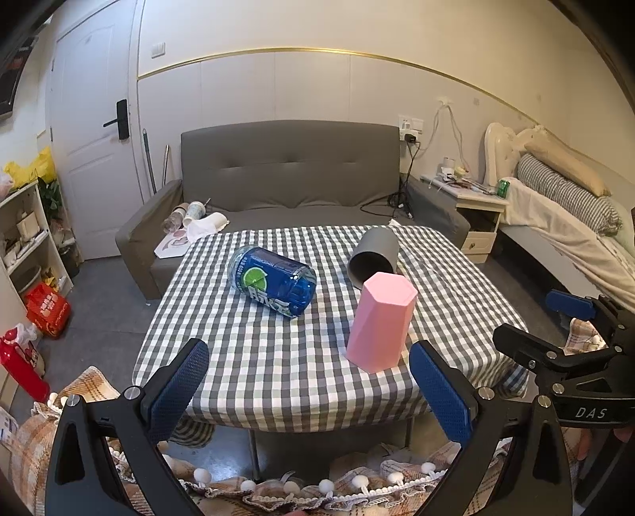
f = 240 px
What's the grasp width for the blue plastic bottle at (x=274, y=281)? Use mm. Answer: 67 millimetres
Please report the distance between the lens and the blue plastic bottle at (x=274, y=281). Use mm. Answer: 295 millimetres
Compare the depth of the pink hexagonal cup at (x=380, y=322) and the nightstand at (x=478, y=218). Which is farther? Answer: the nightstand
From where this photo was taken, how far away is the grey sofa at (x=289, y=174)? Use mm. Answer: 1159 millimetres
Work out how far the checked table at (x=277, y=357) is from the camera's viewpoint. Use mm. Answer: 267 millimetres
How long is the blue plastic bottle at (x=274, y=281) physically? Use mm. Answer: 124 millimetres
